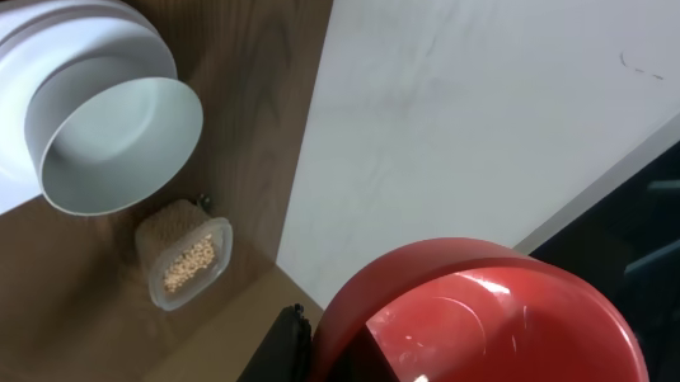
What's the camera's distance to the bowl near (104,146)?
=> 317 mm
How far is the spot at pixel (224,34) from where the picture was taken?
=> 396 mm
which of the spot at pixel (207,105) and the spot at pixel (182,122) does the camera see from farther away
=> the spot at pixel (207,105)
